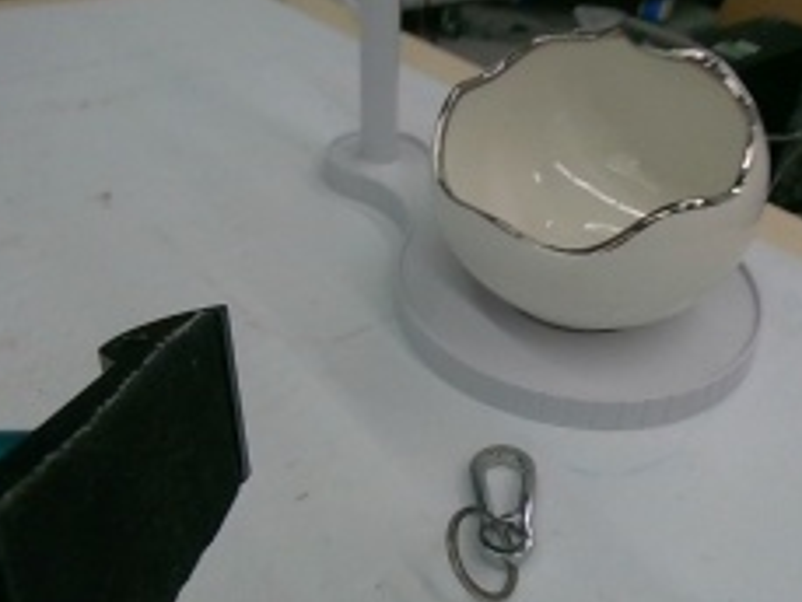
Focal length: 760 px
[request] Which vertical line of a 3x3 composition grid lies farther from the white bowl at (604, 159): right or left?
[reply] left
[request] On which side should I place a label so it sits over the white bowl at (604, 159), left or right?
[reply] right
